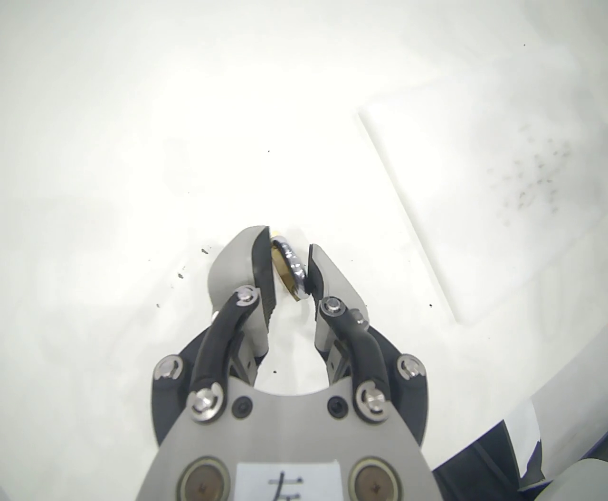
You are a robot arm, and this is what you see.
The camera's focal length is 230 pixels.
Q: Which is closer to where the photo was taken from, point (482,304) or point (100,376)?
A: Point (100,376)
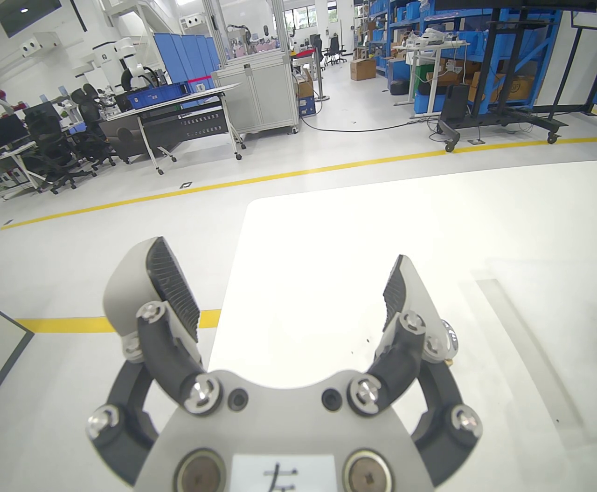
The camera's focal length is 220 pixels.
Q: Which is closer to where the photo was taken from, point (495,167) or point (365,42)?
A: Point (495,167)
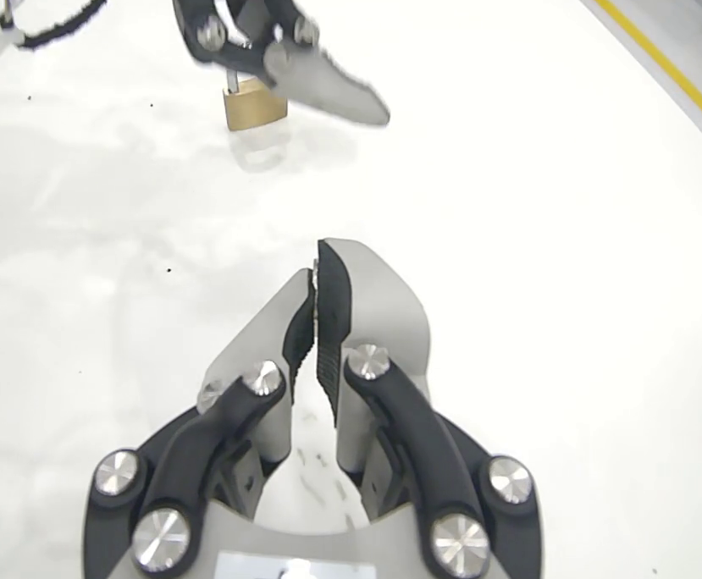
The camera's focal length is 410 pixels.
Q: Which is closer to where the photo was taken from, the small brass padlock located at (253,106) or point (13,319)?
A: Point (13,319)
